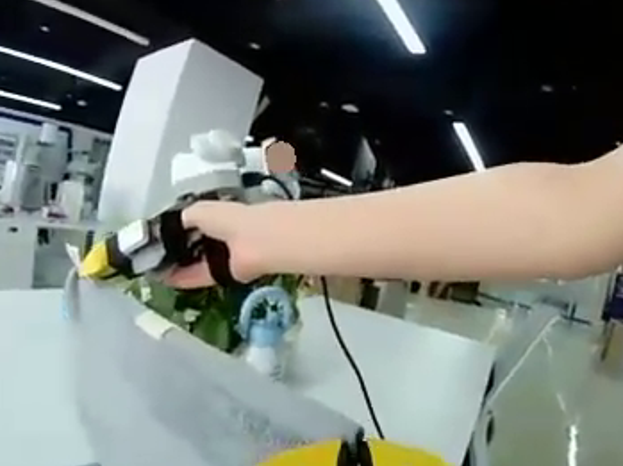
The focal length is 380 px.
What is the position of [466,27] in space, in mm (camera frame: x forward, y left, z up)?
(2409, -1108, 1605)

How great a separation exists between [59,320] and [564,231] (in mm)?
1009

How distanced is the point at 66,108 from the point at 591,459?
7985mm

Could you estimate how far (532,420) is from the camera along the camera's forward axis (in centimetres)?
239.6

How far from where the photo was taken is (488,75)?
2.939 metres

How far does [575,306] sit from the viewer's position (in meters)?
5.263

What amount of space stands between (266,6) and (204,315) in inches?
113.18

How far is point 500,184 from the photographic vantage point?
0.752 feet

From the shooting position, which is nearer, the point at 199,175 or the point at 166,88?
the point at 199,175

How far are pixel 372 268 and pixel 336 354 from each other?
83.5 cm

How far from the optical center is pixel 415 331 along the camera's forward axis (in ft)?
4.958

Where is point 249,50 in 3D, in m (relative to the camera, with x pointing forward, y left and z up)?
(3.487, 0.679, 1.834)

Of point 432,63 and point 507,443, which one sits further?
point 432,63

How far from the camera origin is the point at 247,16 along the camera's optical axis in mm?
2910

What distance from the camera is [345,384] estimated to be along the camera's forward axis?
32.55 inches

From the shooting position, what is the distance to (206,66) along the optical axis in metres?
3.357

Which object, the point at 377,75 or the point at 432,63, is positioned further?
the point at 377,75

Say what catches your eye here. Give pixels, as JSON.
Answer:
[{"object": "grey towel", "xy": [152, 432]}]
